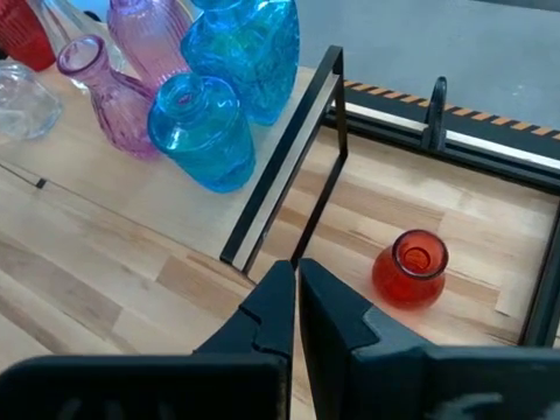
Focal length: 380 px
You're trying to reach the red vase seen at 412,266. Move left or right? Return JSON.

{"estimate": "right"}

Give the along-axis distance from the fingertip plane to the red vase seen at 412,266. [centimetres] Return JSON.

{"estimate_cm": 19.2}

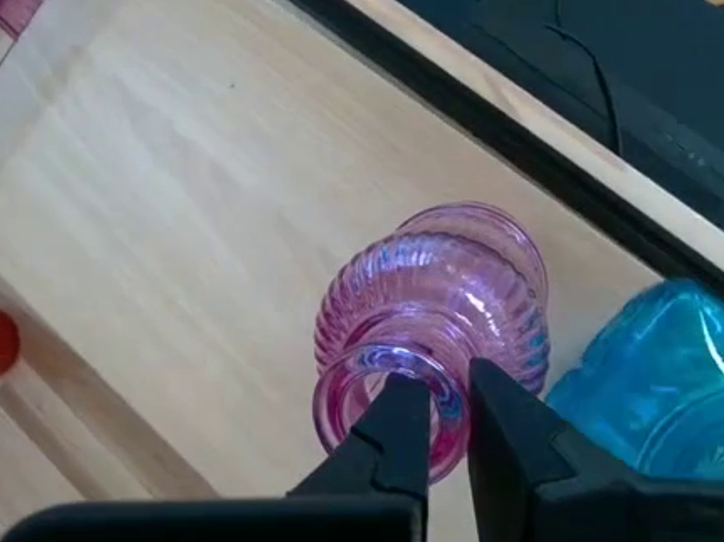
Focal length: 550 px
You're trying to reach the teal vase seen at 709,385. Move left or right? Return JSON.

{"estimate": "right"}

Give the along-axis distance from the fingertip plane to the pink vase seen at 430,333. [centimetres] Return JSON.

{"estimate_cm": 0.6}

